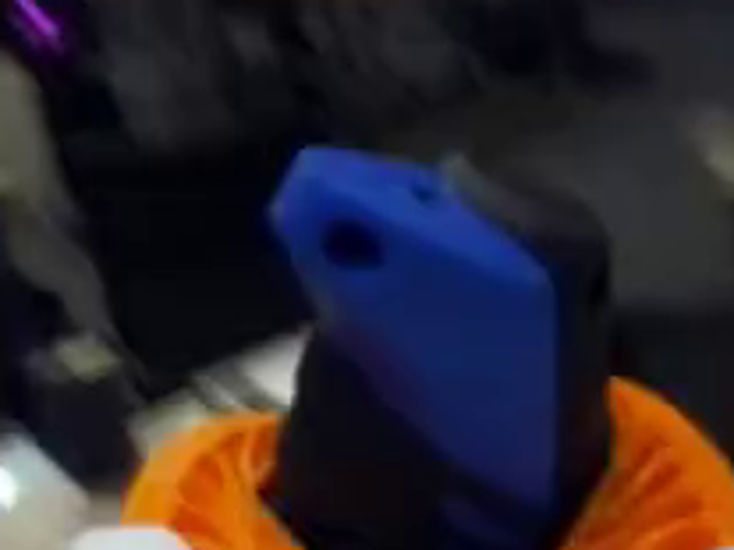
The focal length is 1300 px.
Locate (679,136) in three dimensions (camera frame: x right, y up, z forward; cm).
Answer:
(99.4, 43.8, 411.6)

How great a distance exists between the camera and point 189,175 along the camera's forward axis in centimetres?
187.9

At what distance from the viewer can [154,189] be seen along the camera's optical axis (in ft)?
6.170

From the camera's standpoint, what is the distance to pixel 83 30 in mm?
4107

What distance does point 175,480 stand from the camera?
0.566 feet

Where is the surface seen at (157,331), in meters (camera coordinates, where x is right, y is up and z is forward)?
(-0.308, -0.085, 1.926)

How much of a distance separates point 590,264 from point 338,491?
4.5 cm

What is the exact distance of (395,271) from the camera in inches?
6.50

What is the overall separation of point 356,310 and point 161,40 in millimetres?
3988

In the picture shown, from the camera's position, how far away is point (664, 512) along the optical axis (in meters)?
0.165

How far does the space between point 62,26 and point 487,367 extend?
4151mm

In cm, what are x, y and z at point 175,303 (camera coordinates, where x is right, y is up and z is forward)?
(-28.0, -4.3, 191.9)

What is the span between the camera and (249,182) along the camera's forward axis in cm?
188.9

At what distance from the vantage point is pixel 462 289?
16.3 centimetres

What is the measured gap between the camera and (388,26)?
481.3 cm

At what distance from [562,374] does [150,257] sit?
177.4cm
